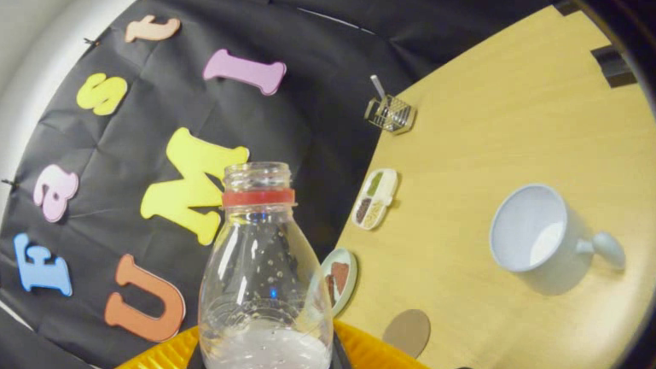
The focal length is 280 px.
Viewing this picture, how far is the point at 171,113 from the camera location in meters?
0.81

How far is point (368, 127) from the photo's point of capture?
0.94m

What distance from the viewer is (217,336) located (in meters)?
0.08

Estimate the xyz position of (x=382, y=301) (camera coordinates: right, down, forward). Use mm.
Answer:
(102, 221, 434)

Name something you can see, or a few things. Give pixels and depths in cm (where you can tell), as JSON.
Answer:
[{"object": "oblong divided tray", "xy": [374, 197], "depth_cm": 66.8}, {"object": "round brown coaster", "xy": [408, 332], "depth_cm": 33.1}, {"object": "small round dish", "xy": [341, 277], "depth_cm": 56.3}, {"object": "small wire-mesh holder", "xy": [391, 113]}, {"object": "light wooden bench", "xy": [503, 155]}, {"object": "clear plastic bottle", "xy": [266, 317]}]

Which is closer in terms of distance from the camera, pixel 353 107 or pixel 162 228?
pixel 162 228

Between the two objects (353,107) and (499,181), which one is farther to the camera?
(353,107)

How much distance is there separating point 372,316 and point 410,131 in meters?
0.53

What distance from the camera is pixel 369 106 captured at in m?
0.87

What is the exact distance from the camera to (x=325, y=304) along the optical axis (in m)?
0.10

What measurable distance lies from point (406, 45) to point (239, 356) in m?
1.22

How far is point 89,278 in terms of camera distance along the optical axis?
63.9 centimetres

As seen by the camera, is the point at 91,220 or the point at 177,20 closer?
the point at 91,220

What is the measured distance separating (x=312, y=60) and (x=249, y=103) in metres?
0.32

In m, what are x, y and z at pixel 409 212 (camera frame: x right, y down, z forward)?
(0.161, 0.057, 0.527)

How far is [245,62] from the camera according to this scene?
0.89m

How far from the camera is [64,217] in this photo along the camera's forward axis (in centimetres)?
65.3

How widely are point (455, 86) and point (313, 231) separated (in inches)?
23.95
